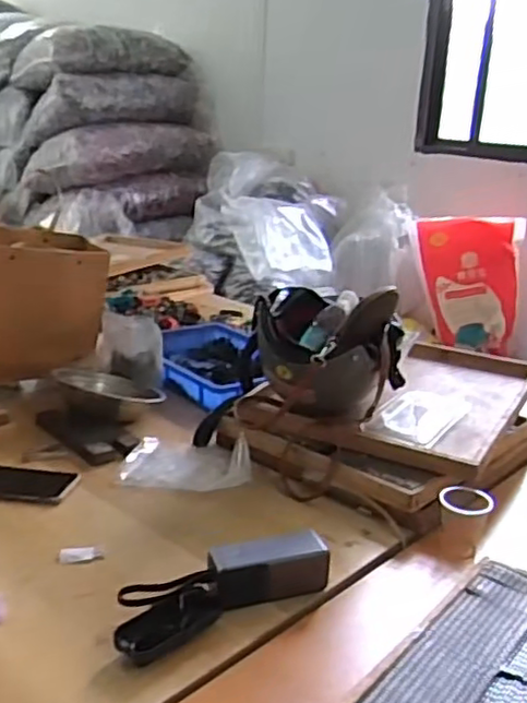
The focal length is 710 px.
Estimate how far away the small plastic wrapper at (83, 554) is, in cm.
83.4
